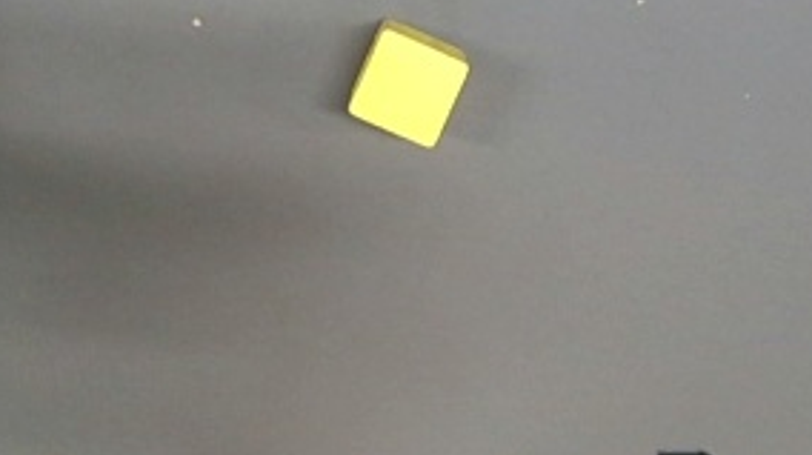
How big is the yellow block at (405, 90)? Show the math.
True size ≈ 5.3 cm
Edges: (389, 129), (430, 34)
Size in the image = √((430 − 389)² + (129 − 34)²) = 103 px
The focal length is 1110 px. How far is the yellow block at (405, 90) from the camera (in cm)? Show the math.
Distance from the camera = focal length × true size ÷ size in the image = 1110 × 5.3 ÷ 103 = 57.1 cm
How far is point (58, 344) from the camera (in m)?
0.652
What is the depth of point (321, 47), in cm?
61.9
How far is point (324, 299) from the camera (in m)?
0.645
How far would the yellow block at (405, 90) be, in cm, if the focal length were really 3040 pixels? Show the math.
Distance from the camera = focal length × true size ÷ size in the image = 3040 × 5.3 ÷ 103 = 156.4 cm
